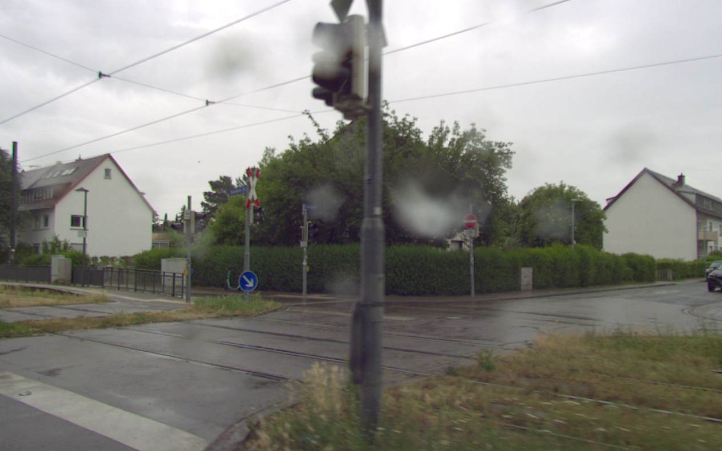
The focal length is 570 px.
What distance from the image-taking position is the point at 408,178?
24537 millimetres

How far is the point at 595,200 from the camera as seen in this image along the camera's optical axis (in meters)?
37.7

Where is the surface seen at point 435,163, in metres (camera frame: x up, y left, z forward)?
(2.49, -3.09, 23.82)

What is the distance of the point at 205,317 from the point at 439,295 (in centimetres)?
1179

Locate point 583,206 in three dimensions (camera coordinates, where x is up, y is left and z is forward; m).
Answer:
(1.19, -14.60, 38.06)

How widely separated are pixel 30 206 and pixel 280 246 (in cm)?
3988

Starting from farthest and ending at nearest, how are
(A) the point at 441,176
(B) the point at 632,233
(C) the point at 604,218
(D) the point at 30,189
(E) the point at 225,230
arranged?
(B) the point at 632,233 > (D) the point at 30,189 > (C) the point at 604,218 > (E) the point at 225,230 > (A) the point at 441,176

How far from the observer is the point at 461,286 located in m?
23.8

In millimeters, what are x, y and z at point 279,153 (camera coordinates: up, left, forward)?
(3702, 4299, 30264)

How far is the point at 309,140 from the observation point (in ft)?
83.8

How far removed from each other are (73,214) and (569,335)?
5623 cm

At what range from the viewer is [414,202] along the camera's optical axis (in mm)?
27223

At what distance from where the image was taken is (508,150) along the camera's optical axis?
26.7 m

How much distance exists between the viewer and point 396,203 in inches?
929

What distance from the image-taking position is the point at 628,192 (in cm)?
6986

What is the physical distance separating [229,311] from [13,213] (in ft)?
136

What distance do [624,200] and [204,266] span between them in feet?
185

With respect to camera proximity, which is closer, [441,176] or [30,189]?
[441,176]

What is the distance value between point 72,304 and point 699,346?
18.2 m

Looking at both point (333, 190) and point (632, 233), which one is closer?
point (333, 190)

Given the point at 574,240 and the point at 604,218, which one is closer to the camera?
the point at 574,240

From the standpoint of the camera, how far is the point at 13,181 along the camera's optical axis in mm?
47872

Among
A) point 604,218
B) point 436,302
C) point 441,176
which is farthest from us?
point 604,218
